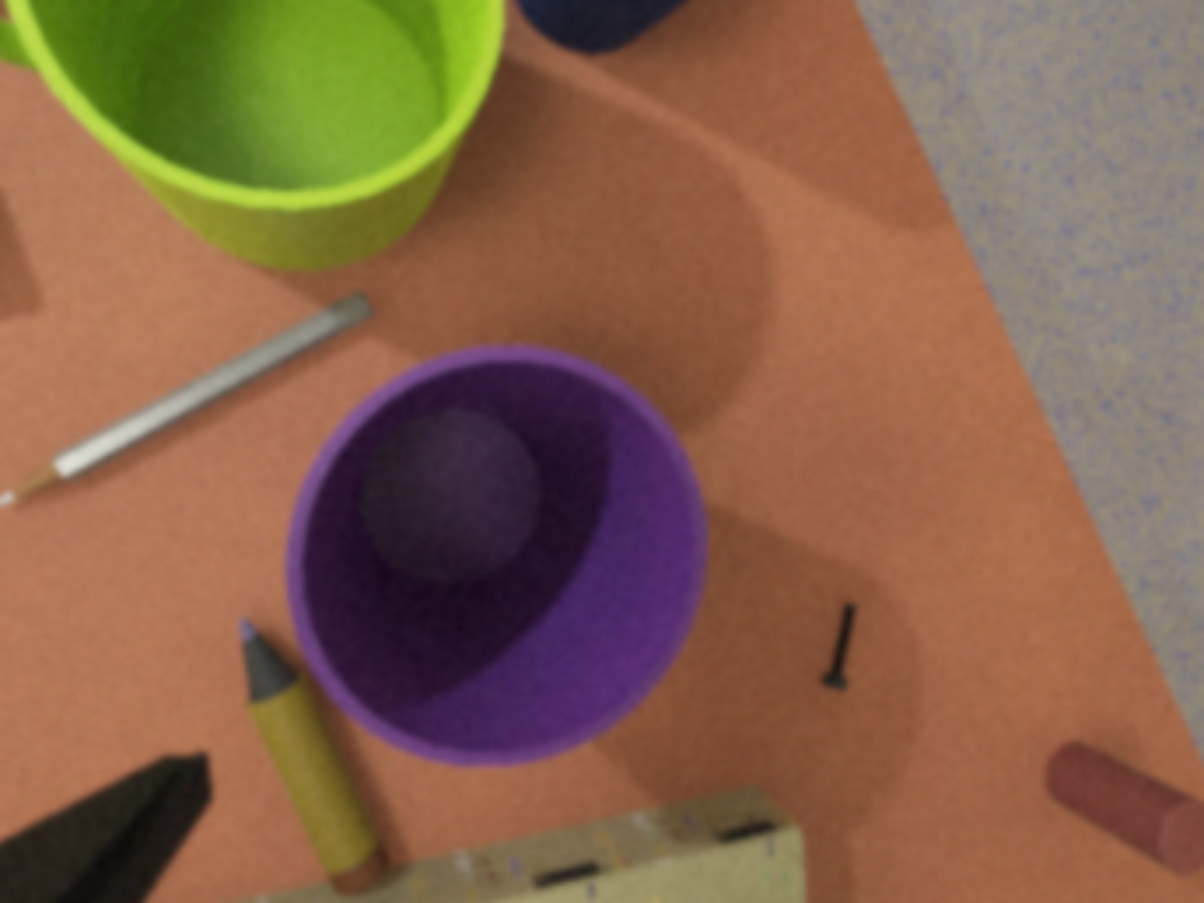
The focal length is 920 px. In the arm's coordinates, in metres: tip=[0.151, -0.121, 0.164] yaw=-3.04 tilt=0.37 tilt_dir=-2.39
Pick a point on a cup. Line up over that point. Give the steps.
Cup: at (495, 558)
Where the gripper would land: (465, 506)
Error right in the picture ≈ 0.010 m
Error up in the picture ≈ -0.017 m
Picture right, in the arm's axes = (cos(yaw), sin(yaw)) = (cos(-3.04), sin(-3.04)) = (-0.995, -0.101)
Picture up, in the arm's axes = (-sin(yaw), cos(yaw)) = (0.101, -0.995)
Move = error right · picture right + error up · picture up = 0.010 · (-0.995, -0.101) + (-0.017) · (0.101, -0.995) = (-0.012, 0.016) m
Goal = tip + move = (0.151, -0.121) + (-0.012, 0.016) = (0.139, -0.105) m
Length of the move = √((-0.012)² + 0.016²) = 0.02000 m
Lined up already (within 0.02 m)? 0.02000 ≥ 0.02, so no
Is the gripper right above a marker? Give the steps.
Marker: at (313, 768)
Where the gripper would land: (465, 506)
Error right in the picture ≈ -0.046 m
Error up in the picture ≈ -0.074 m
Picture right, in the arm's axes = (cos(yaw), sin(yaw)) = (cos(-3.04), sin(-3.04)) = (-0.995, -0.101)
Picture up, in the arm's axes = (-sin(yaw), cos(yaw)) = (0.101, -0.995)
Move = error right · picture right + error up · picture up = -0.046 · (-0.995, -0.101) + (-0.074) · (0.101, -0.995) = (0.038, 0.078) m
Goal = tip + move = (0.151, -0.121) + (0.038, 0.078) = (0.189, -0.043) m
Length of the move = √(0.038² + 0.078²) = 0.087 m
Lined up (within 0.02 m)? 0.087 ≥ 0.02, so no
